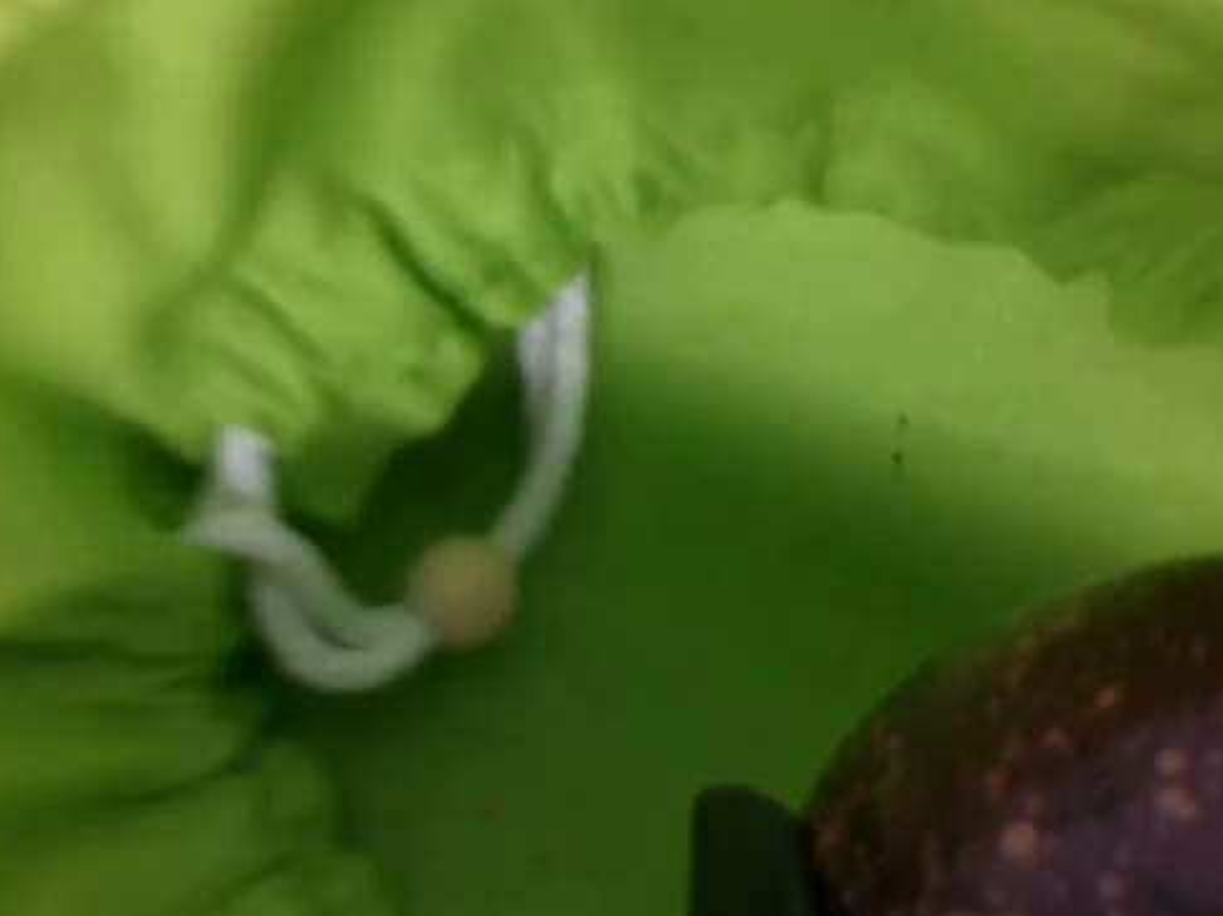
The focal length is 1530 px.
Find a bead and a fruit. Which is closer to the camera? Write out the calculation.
Bead: pixel (452, 595), depth ~ 20.2 cm
Fruit: pixel (1117, 820), depth ~ 10.0 cm
Comparison: 10.0 < 20.2
Closer to the camera: fruit
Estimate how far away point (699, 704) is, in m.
0.209
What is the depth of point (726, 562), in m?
0.209
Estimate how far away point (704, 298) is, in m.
0.208
